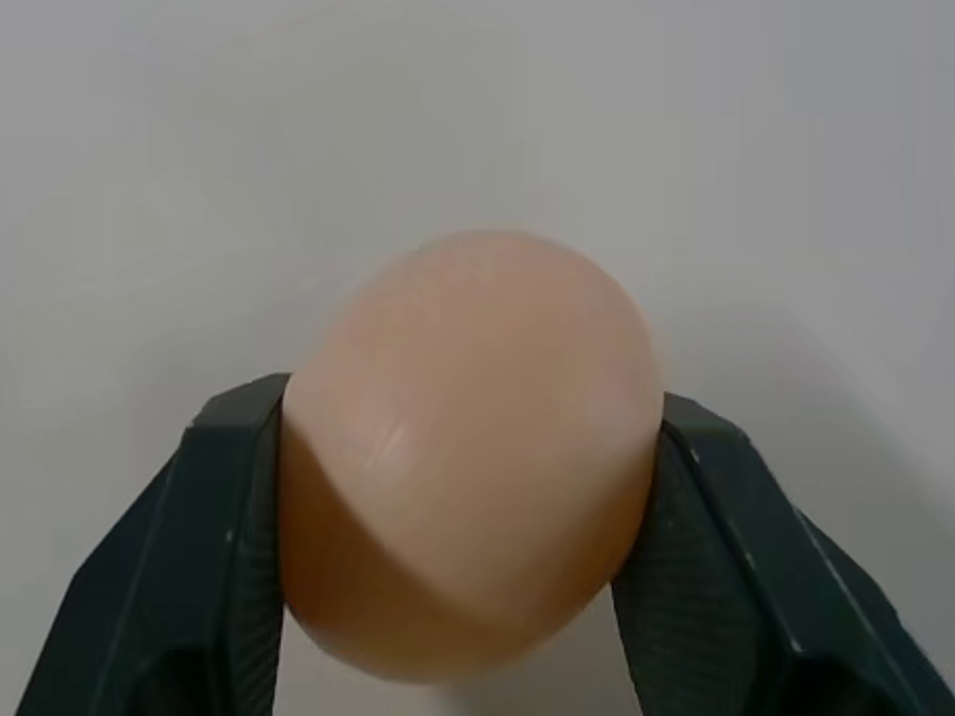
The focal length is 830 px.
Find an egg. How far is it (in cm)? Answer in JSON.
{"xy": [467, 452], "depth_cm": 7.3}
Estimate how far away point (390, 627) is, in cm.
7.7
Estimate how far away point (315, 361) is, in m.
0.085
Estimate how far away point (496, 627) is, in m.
0.076
